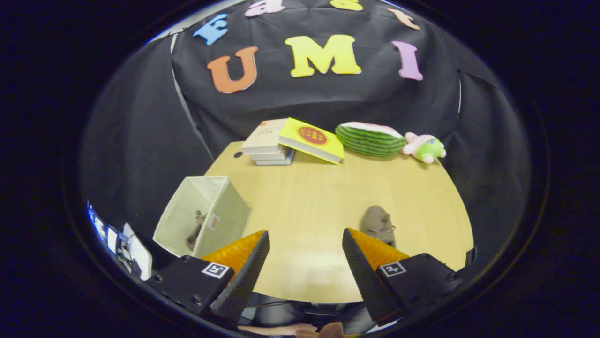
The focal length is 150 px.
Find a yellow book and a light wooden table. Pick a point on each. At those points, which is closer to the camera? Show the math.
Yellow book: pixel (311, 139), depth ≈ 59.3 cm
Light wooden table: pixel (323, 197), depth ≈ 49.2 cm
Compare the depths: 49.2 < 59.3
Answer: light wooden table
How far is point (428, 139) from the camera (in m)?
0.479
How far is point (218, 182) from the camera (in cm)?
37.6
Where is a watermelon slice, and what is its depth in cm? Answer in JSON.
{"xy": [369, 139], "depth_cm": 53.8}
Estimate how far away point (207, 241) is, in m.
0.262
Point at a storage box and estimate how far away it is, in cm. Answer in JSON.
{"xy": [180, 213], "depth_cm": 34.4}
